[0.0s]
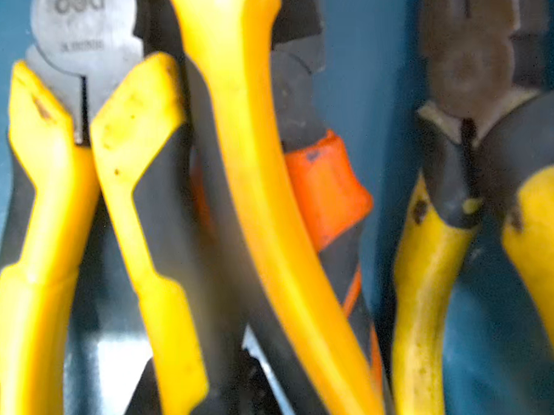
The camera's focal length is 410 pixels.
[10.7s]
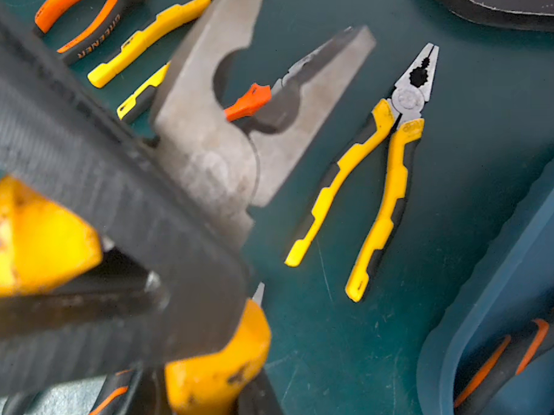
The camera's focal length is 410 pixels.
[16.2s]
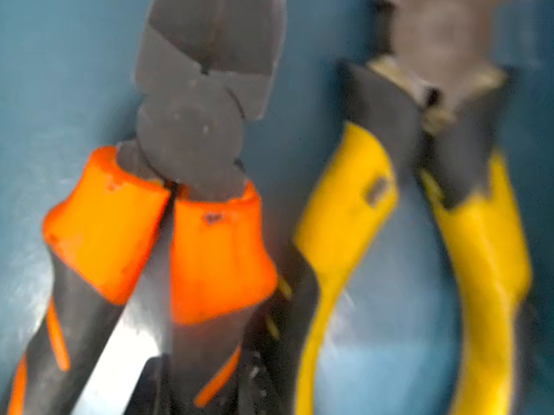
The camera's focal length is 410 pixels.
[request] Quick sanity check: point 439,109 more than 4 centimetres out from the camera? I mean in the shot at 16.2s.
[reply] yep
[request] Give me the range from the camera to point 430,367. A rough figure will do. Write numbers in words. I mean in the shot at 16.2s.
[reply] thirteen centimetres
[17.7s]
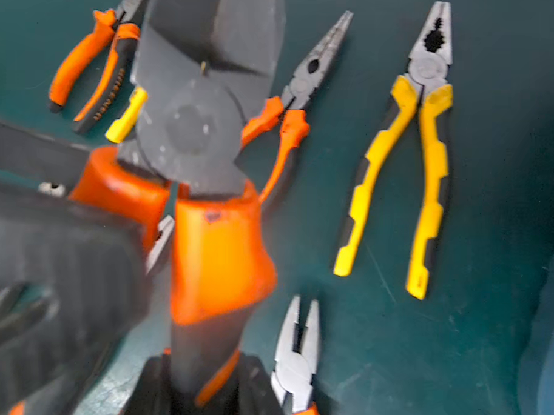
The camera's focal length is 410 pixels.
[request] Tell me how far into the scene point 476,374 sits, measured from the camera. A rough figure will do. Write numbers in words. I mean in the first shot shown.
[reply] twelve centimetres
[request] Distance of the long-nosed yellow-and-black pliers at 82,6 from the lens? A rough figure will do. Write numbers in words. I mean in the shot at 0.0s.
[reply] six centimetres
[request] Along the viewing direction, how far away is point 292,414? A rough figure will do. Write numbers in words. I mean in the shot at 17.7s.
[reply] twenty-five centimetres
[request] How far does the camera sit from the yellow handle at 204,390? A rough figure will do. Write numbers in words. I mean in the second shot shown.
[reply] eight centimetres
